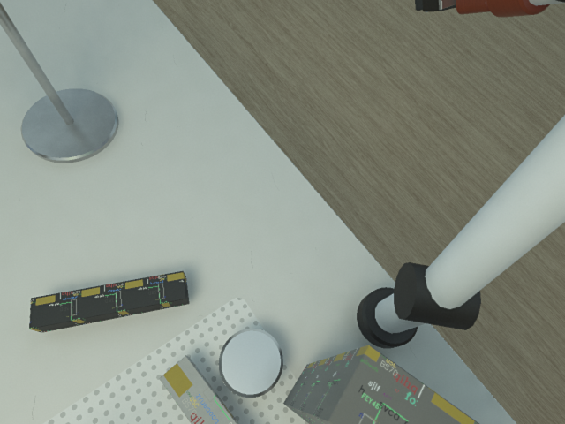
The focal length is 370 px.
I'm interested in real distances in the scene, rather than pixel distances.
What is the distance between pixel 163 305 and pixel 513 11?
23.82 inches

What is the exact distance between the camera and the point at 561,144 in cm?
23.2

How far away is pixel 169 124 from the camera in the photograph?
0.666m

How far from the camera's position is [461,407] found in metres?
0.515

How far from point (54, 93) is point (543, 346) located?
5.221ft

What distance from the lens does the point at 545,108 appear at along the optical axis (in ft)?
5.860

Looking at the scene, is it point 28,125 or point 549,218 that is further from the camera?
point 28,125

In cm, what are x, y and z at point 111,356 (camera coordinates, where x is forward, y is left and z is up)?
(49.6, 23.1, -19.5)

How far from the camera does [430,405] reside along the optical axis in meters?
0.255

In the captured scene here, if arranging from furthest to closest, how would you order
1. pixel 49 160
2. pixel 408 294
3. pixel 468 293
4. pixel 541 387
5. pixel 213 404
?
pixel 541 387
pixel 49 160
pixel 213 404
pixel 408 294
pixel 468 293

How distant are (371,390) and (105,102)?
25.10 inches

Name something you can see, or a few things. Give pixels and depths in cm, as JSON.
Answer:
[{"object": "box", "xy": [108, 301], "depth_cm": 49.1}, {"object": "can", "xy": [251, 363], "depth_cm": 47.8}]

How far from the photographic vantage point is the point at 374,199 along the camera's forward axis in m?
1.462

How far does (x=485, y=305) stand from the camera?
52.05 inches

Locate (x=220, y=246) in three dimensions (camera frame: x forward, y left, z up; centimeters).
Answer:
(57.9, 9.8, -5.4)

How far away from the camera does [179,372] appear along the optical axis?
46.2cm

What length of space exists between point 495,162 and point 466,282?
151.2 cm

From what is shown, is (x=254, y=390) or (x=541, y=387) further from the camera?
(x=541, y=387)
